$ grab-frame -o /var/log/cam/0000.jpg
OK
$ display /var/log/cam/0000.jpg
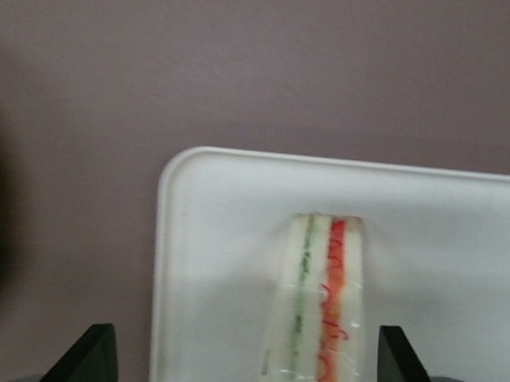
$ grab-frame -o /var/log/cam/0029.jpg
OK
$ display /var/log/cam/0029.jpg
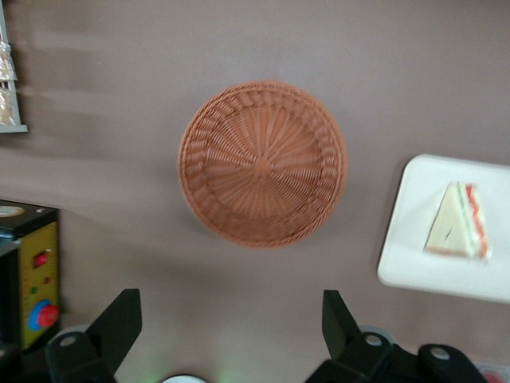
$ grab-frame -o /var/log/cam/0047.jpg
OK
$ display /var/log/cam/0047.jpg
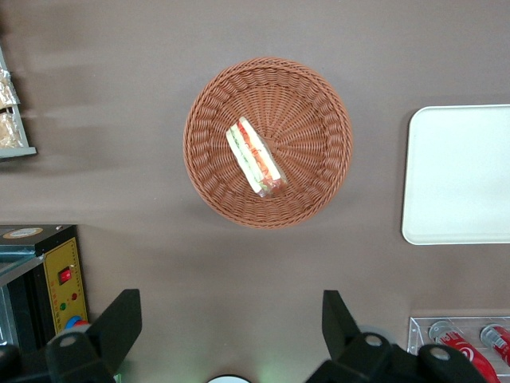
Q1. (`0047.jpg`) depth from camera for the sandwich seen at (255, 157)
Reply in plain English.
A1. The depth is 49.8 cm.

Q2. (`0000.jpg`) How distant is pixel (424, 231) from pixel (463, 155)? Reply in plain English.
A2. I'd say 6.0 cm.

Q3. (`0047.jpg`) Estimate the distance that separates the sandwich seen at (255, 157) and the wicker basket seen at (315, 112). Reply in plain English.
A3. It comes to 15.4 cm.

